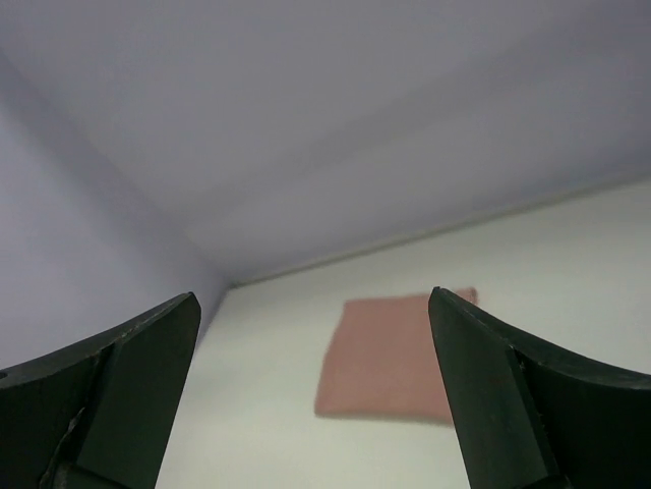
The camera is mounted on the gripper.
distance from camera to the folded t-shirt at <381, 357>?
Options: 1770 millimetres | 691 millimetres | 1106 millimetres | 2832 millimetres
691 millimetres
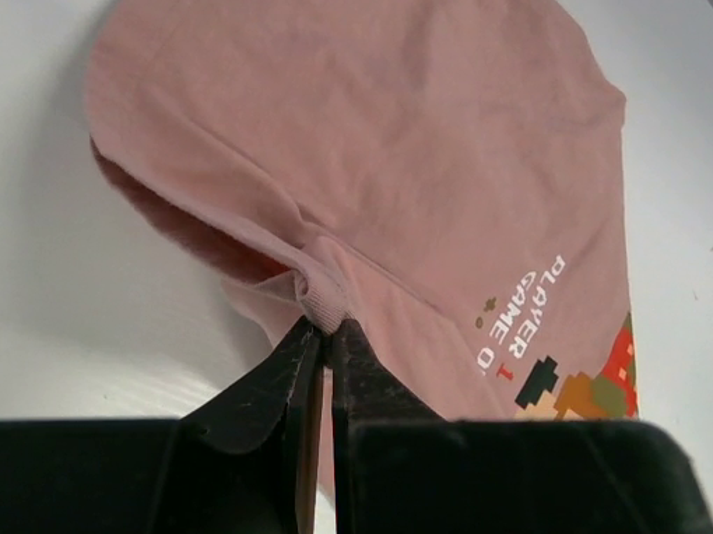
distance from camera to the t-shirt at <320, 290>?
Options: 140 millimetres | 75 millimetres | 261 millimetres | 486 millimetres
140 millimetres
